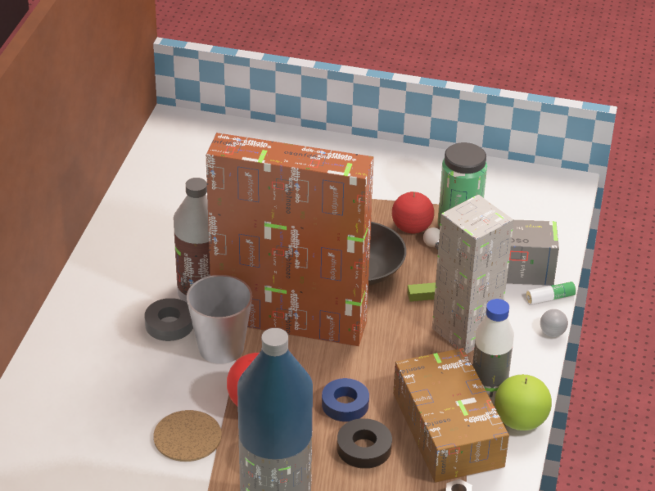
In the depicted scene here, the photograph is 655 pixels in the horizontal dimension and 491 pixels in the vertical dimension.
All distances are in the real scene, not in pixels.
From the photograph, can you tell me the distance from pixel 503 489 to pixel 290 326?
0.399m

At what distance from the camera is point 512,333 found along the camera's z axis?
215.3cm

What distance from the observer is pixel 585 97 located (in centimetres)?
432.5

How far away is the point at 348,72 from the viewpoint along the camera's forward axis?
2614 mm

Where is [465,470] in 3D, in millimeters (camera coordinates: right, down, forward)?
(178, 290, 2106)

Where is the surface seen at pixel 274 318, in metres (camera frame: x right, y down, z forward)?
(-0.074, 0.103, 2.300)

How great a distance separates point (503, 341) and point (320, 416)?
0.266 meters

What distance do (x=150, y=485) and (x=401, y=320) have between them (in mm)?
460

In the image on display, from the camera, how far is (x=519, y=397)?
7.013ft

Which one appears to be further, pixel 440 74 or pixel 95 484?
pixel 440 74

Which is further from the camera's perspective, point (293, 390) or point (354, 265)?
point (354, 265)

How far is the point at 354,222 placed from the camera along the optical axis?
215.7cm

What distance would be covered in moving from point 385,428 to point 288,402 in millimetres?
309

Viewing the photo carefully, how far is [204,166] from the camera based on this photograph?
2.613m

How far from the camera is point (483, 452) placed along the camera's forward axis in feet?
6.870

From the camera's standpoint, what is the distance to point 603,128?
100.84 inches

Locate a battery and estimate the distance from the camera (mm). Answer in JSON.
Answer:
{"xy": [551, 292], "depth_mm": 2367}

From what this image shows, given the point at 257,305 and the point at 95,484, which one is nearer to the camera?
the point at 95,484
